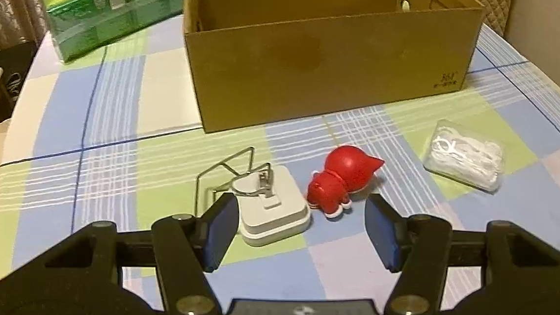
Between the red cat-like figurine and the brown cardboard box near (292, 33), which is wider in real life? Answer: The brown cardboard box
The red cat-like figurine near (349, 170) needs to end up where the brown cardboard box near (292, 33) is; how far left/right, up/down and forward/back should it go by the camera's axes? Answer: Left 5.1 cm, then up 12.5 cm, then forward 1.5 cm
